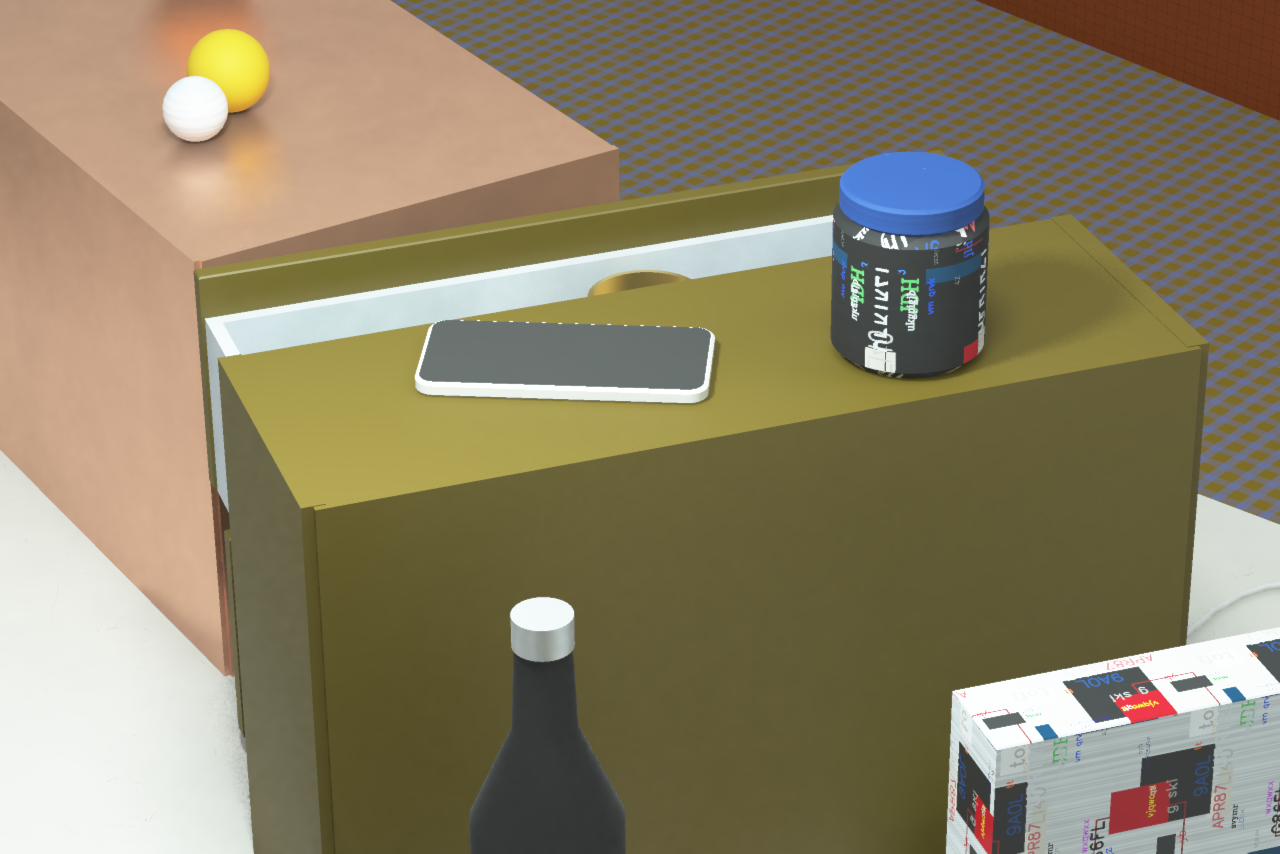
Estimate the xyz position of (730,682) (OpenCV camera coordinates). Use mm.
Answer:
(47, 133, 1900)

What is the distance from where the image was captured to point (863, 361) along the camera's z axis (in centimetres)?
187.7

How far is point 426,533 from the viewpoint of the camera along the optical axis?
179.3 centimetres

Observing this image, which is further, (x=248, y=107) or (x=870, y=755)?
(x=248, y=107)

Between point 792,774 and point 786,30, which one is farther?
point 786,30

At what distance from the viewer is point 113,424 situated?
89.28 inches

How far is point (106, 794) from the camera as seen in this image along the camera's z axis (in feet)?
6.92

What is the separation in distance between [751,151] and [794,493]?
330.2 centimetres

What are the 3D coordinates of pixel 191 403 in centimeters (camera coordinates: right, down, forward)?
(-26.5, -1.4, 214.5)

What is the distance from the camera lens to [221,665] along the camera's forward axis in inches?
87.38

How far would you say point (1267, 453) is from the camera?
4.36 metres

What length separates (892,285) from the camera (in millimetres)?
1848

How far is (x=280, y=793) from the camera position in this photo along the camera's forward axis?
6.387ft

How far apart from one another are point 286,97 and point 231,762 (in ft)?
1.41

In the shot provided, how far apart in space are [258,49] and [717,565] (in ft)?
1.84

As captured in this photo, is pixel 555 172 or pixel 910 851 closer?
pixel 910 851

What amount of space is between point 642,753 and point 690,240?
1.157ft
